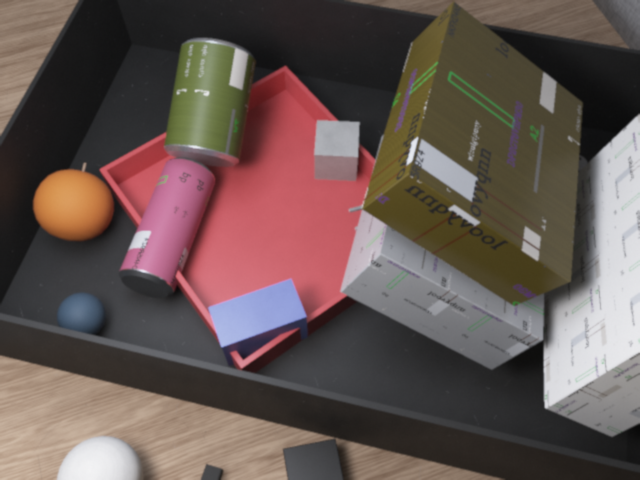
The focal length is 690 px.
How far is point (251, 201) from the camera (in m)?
0.719
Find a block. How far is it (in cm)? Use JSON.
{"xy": [258, 319], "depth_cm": 60.2}
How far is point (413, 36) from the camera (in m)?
0.712
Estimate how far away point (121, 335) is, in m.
0.652
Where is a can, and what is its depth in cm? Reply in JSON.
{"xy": [167, 228], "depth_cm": 64.5}
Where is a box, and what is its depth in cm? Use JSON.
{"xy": [481, 160], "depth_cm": 50.8}
